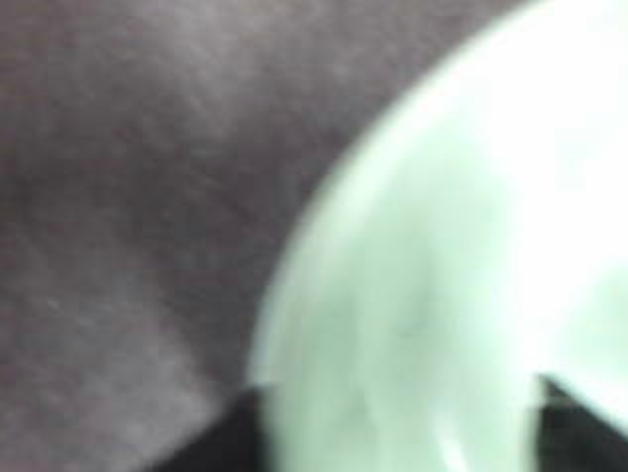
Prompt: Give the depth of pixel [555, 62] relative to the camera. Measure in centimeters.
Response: Depth: 16.3 centimeters.

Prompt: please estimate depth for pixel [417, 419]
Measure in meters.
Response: Estimated at 0.170 meters.

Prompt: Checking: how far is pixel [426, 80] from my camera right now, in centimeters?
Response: 22.4 centimeters from the camera.

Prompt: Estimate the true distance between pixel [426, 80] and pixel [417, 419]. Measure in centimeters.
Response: I'd say 9.2 centimeters.

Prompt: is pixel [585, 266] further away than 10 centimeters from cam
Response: yes

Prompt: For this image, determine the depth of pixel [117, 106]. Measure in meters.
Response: 0.213 meters from the camera.

